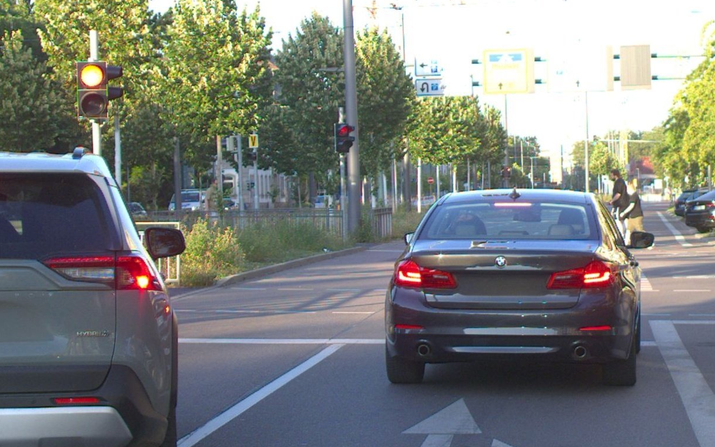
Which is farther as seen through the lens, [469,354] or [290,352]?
[290,352]

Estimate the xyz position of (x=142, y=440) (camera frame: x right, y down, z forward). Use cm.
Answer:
(-88, 88, 831)

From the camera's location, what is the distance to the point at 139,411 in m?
8.14

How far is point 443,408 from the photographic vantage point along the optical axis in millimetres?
13656

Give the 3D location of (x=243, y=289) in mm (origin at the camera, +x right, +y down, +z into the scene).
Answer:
(-1535, 889, 27385)

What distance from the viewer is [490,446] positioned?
11.6m

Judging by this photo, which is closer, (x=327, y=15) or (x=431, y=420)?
(x=431, y=420)

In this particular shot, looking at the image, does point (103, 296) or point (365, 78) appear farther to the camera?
point (365, 78)

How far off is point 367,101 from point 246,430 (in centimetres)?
4934

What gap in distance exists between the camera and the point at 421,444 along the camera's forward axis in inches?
456

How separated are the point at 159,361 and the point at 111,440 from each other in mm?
407

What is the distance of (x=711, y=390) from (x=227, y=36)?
1220 inches

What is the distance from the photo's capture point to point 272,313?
22737 mm

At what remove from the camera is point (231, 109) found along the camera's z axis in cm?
4471

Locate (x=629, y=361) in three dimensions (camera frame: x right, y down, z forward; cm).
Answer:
(200, 101, 1475)

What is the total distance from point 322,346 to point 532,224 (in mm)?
4596

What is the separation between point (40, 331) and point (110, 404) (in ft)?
1.34

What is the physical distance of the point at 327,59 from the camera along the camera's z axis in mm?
61454

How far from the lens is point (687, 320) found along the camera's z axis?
2175cm

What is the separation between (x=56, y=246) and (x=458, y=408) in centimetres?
554

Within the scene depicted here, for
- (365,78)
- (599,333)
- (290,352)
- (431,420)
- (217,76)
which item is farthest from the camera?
(365,78)

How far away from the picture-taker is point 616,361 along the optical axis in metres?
14.7

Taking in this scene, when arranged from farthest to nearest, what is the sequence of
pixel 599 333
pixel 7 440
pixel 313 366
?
pixel 313 366, pixel 599 333, pixel 7 440
